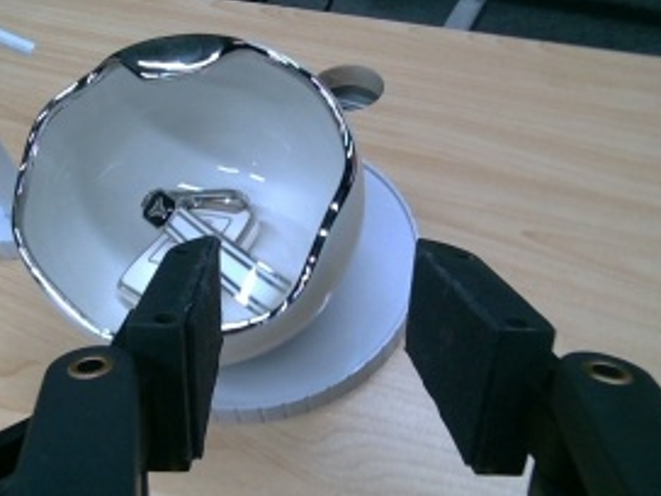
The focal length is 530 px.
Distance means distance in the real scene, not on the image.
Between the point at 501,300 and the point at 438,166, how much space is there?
0.794 ft

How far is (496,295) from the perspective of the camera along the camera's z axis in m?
0.09

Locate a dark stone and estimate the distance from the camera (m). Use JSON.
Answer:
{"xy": [156, 207], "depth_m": 0.238}

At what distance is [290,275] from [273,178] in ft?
0.16

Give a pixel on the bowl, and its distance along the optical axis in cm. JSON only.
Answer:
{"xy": [113, 154], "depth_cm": 23.7}

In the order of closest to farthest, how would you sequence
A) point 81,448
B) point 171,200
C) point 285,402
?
point 81,448
point 285,402
point 171,200

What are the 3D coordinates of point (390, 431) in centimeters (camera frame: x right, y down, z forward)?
(2.5, 7.8, 22.5)

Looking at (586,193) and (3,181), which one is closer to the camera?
(3,181)

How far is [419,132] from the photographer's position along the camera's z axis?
0.34 meters

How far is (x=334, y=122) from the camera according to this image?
0.649ft

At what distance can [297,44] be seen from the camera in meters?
0.40

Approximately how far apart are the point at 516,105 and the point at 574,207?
8.6 cm

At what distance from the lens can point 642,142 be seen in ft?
1.06

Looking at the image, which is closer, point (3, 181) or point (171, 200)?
point (171, 200)

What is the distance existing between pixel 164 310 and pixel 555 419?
0.06m

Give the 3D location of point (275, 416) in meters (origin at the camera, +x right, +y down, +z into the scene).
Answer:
(-0.024, 0.073, 0.225)

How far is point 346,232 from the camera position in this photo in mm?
189

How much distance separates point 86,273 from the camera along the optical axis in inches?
8.73

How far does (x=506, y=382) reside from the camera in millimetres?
78
